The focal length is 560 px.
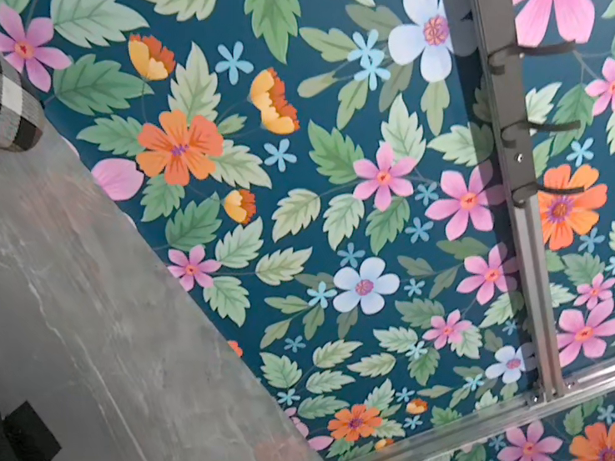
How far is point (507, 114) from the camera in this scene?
0.552 meters

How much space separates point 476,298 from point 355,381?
21.3 cm

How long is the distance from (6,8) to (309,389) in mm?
531

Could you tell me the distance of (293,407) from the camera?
81.4cm

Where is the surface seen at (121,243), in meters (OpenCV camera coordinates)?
(-0.163, 0.016, 0.547)

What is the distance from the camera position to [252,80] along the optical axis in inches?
21.86

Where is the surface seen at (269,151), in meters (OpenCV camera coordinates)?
(-0.033, -0.070, 0.597)

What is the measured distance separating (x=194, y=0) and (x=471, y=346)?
0.552m

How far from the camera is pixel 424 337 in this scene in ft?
2.543

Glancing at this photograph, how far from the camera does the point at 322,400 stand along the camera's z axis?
823mm

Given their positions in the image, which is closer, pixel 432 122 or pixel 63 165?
pixel 63 165

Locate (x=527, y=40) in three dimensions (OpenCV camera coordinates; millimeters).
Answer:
(214, -169, 541)

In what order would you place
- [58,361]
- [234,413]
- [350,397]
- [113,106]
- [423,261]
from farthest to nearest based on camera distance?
[350,397], [423,261], [234,413], [113,106], [58,361]

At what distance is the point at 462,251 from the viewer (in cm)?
69.4

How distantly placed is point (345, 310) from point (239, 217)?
18.5 cm

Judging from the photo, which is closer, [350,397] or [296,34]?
[296,34]

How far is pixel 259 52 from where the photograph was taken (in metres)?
0.542

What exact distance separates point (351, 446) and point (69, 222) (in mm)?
597

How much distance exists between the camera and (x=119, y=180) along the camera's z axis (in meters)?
0.594

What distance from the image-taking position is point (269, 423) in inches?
27.77

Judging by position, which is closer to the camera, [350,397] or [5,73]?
[5,73]

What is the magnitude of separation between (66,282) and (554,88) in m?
0.480

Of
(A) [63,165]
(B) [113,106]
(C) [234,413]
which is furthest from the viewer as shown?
(C) [234,413]
